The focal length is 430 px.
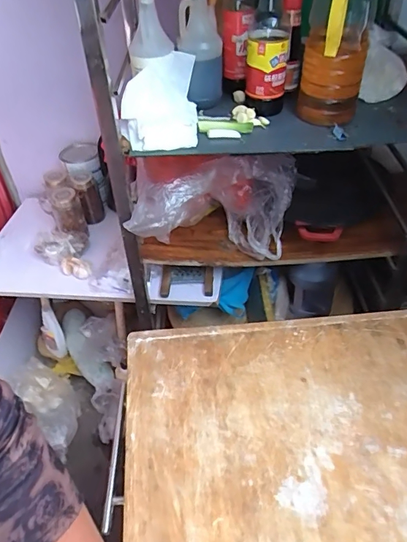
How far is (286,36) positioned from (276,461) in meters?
0.679

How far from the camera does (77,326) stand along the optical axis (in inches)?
54.96

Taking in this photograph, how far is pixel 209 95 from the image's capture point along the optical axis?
32.84 inches

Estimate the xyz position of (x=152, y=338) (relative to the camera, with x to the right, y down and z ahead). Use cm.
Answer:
(-7.7, 10.2, 65.5)

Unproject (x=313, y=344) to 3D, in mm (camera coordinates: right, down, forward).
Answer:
(164, 109, 647)

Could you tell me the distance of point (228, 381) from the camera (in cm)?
60.3

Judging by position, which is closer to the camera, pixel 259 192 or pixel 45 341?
pixel 259 192

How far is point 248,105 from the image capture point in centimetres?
82.3

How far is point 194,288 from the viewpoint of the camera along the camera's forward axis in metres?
1.084

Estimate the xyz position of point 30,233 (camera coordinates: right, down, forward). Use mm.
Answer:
(-514, -112, 1283)

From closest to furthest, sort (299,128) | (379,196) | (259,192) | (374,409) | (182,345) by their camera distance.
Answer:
(374,409)
(182,345)
(299,128)
(259,192)
(379,196)

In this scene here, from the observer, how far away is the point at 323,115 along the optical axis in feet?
2.562

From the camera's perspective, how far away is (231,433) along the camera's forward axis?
0.552m

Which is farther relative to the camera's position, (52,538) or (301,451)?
(301,451)

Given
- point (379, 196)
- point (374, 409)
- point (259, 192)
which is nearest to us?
point (374, 409)

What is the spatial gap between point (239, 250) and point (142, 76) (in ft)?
1.480

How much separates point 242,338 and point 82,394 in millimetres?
924

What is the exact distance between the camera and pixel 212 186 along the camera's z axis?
36.58 inches

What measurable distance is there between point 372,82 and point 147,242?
1.955 feet

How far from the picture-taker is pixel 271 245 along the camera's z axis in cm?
104.3

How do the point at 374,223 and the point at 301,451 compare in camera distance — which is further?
the point at 374,223

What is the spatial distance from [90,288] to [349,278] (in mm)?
726

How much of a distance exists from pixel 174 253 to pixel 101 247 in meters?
0.364
